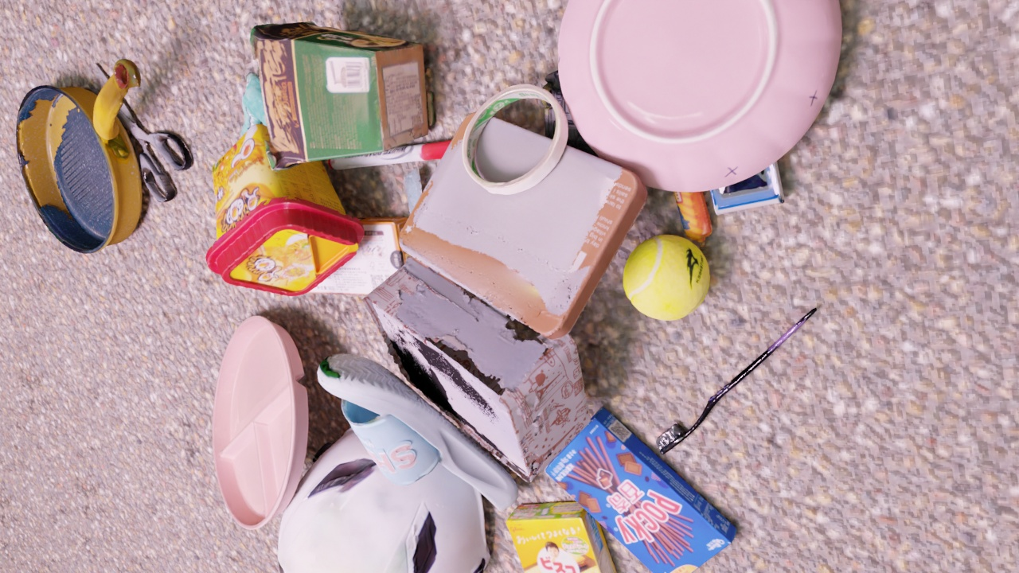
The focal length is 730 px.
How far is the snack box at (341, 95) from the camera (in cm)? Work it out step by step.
Opposite edges: (262, 95), (430, 95)
Physical size: about 14.1 cm
Size in the image = 430 - 262 = 168 px
Depth = focal length * physical size / size in the image = 730 * 14.1 / 168 = 61.3 cm
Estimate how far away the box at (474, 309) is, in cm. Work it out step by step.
Opposite edges: (609, 162), (471, 437)
Physical size: about 24.5 cm
Size in the image = sqrt((609 - 471)^2 + (437 - 162)^2) = 308 px
Depth = focal length * physical size / size in the image = 730 * 24.5 / 308 = 58.1 cm
